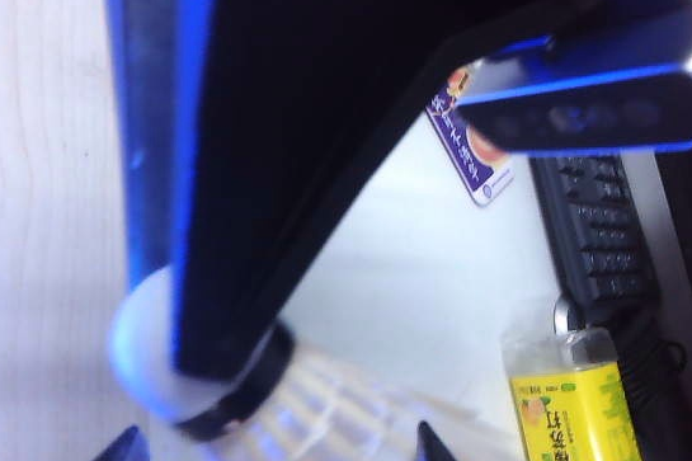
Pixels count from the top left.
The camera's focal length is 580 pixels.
Please say if the black keyboard at 602,258 is on the left or right of the tool.
Answer:
right
Forward distance along the gripper's axis, fingertips to the black keyboard at 602,258? Give it in inches. Roughly is fine. Leave out the unit.
Answer:
12
